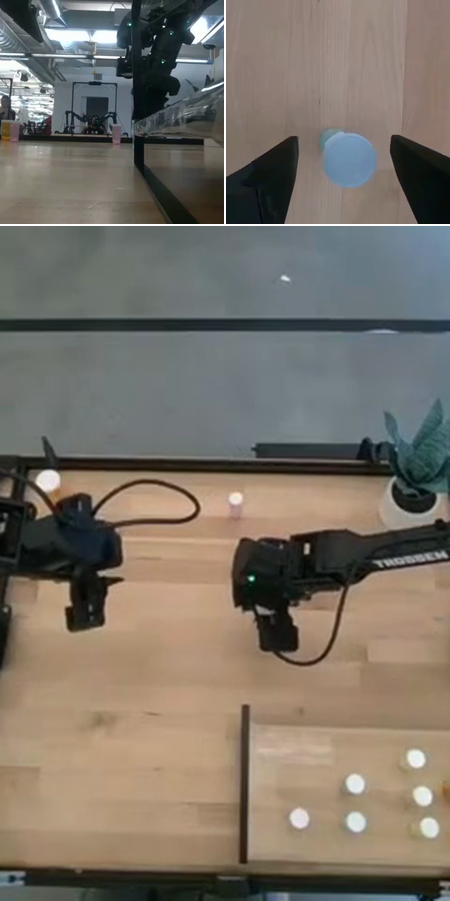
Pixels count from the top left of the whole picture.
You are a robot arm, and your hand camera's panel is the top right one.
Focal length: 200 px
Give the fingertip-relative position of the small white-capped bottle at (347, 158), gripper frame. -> left: 0.1 inches, down: 0.0 inches, back: 0.5 inches
